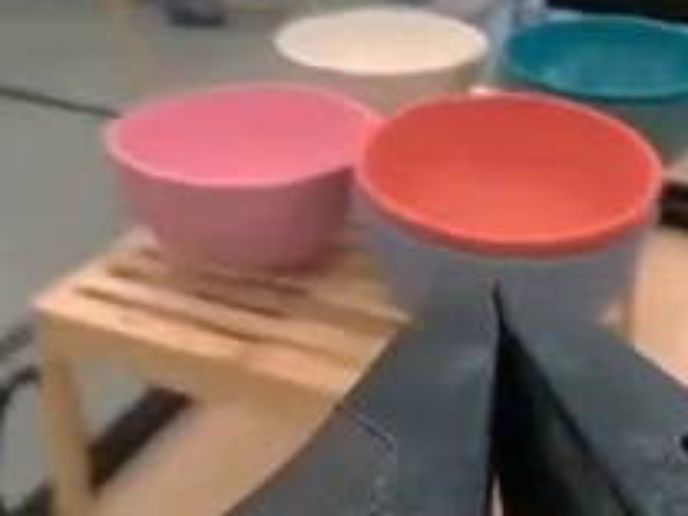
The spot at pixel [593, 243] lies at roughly 46.0 centimetres from the camera.
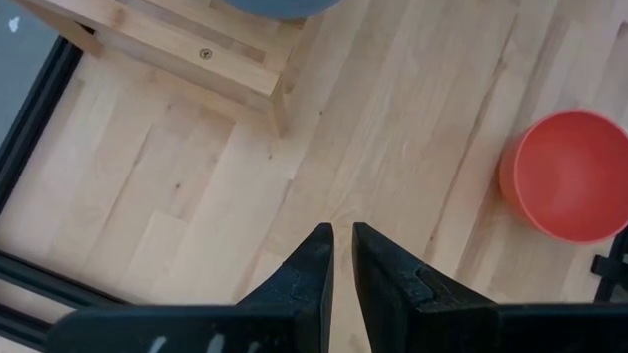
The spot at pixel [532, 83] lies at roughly 42.8 centimetres from the camera.
